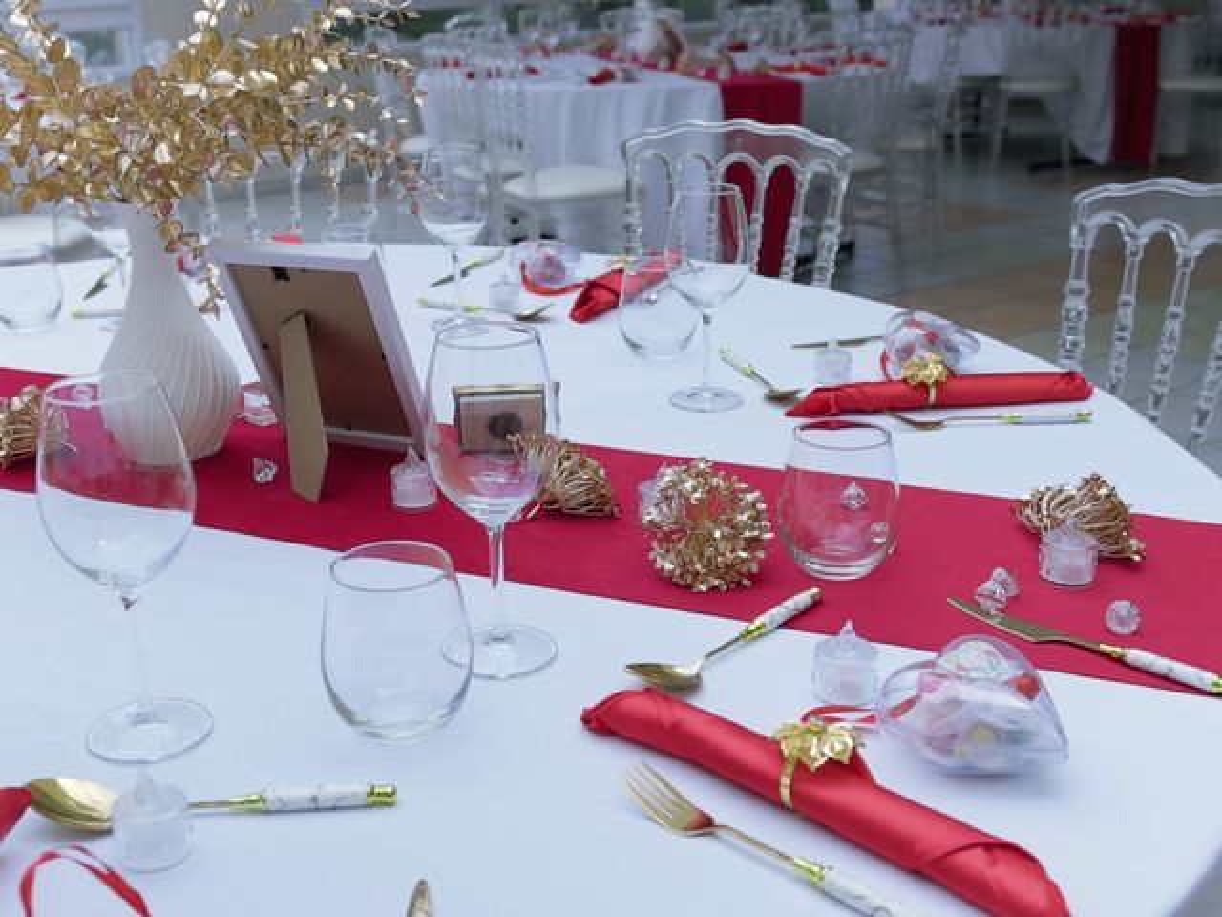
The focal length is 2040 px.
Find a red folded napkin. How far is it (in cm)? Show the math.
Pixel: (948, 394)
Opposite edges: (787, 413), (1093, 386)
Span in the image = √((1093 - 787)² + (413 - 386)²) = 307 px
Physical span ≈ 23.7 cm
Depth = focal length · physical span / span in the image = 2040 · 23.7 / 307 = 157.5 cm
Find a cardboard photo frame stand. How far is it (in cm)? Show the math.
Pixel: (323, 348)
Opposite edges: (272, 243), (371, 446)
Span in the image = √((371 - 272)² + (446 - 243)²) = 226 px
Physical span ≈ 16.0 cm
Depth = focal length · physical span / span in the image = 2040 · 16.0 / 226 = 144.4 cm
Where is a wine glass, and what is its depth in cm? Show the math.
Pixel: (121, 528)
Opposite edges: (98, 375), (151, 761)
Span in the image = √((151 - 98)² + (761 - 375)²) = 390 px
Physical span ≈ 22.0 cm
Depth = focal length · physical span / span in the image = 2040 · 22.0 / 390 = 115.1 cm
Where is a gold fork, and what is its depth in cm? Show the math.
Pixel: (997, 419)
Opposite edges: (886, 415), (1091, 415)
Span in the image = 1091 - 886 = 205 px
Physical span ≈ 15.5 cm
Depth = focal length · physical span / span in the image = 2040 · 15.5 / 205 = 154.2 cm
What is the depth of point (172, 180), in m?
1.37
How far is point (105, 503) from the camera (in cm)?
114.5
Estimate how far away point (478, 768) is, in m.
1.14
